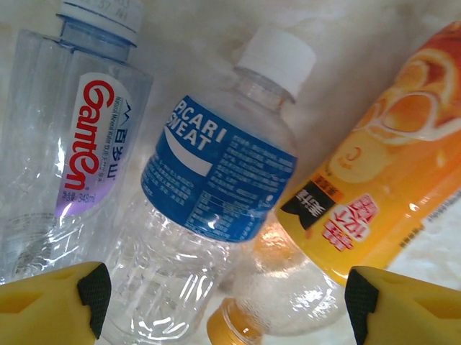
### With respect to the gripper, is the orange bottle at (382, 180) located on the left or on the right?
right

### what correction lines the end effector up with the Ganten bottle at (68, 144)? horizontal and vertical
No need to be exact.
65 millimeters left, then 33 millimeters up

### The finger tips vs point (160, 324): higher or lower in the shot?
higher

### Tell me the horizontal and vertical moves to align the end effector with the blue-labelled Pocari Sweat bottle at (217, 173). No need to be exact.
4 millimeters left, then 24 millimeters up

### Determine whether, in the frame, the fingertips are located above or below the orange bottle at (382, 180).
below

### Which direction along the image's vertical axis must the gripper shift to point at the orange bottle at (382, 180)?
up

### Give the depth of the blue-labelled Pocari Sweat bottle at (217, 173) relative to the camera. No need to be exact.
109 millimeters

